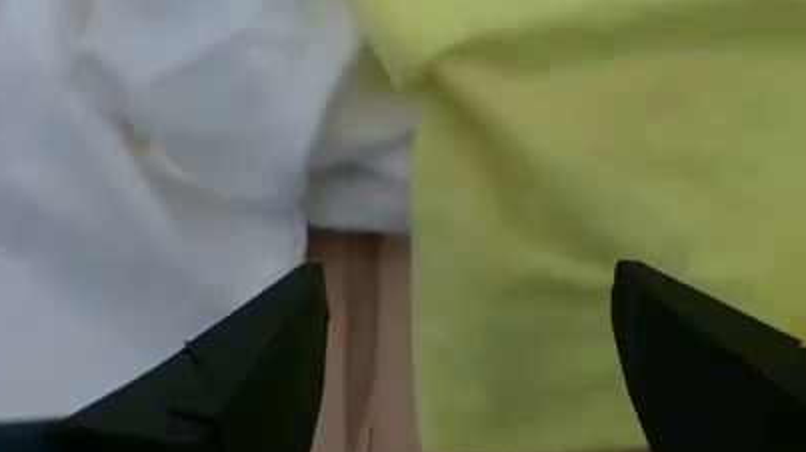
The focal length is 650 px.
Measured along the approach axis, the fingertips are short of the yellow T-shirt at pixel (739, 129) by 6.3 centimeters.
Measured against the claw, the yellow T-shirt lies right.
